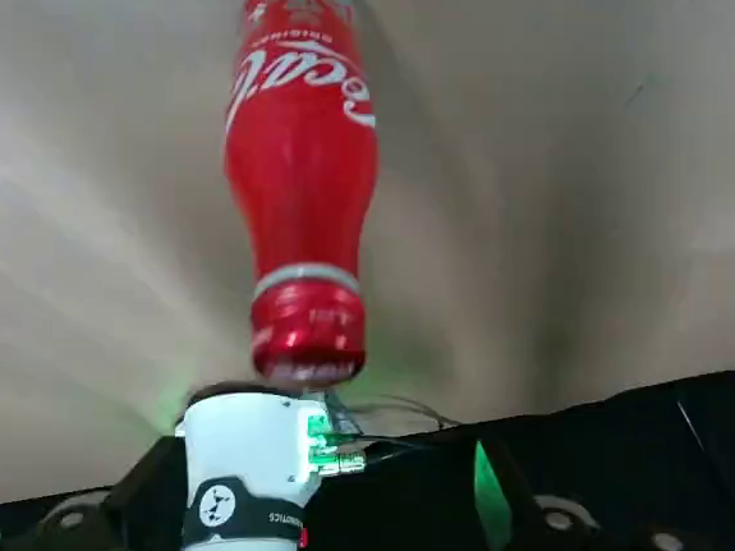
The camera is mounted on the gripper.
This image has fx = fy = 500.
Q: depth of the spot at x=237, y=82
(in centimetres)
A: Maybe 15.8 centimetres.
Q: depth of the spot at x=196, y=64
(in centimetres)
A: Maybe 24.5 centimetres.
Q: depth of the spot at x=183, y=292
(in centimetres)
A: Maybe 39.1 centimetres.
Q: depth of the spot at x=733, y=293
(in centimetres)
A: Maybe 46.6 centimetres.
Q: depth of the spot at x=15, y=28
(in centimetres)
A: Maybe 22.4 centimetres.
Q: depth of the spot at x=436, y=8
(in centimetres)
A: Maybe 23.4 centimetres.
